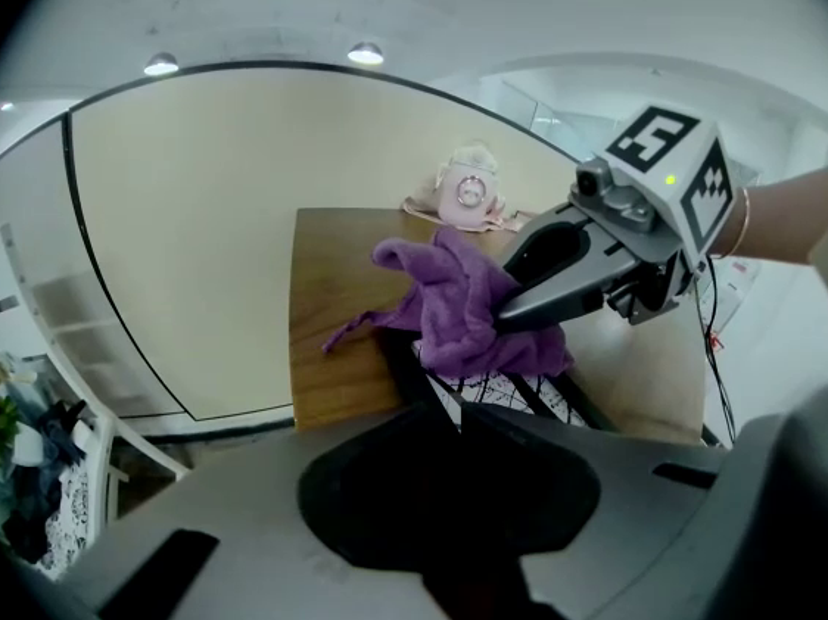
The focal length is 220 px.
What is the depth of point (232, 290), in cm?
38.1
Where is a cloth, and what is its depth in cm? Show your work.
Position in the image: (455, 292)
Opposite edges: (443, 374), (470, 243)
Span in pixels = sqrt((470 - 443)^2 + (374 - 243)^2) = 134 px
Real span ≈ 8.6 cm
Distance from the camera = focal length * real span / span in pixels = 220 * 8.6 / 134 = 14.1 cm
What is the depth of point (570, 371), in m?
0.17
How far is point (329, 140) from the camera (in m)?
0.33
